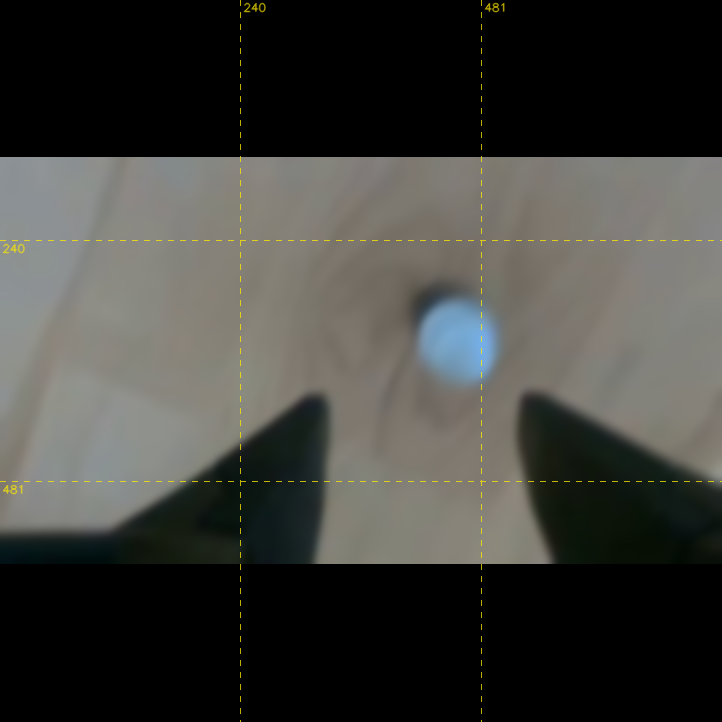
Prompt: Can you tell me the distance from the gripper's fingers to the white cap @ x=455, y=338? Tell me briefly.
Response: The gap between the jaw tips and the white cap @ x=455, y=338 is about 27mm.

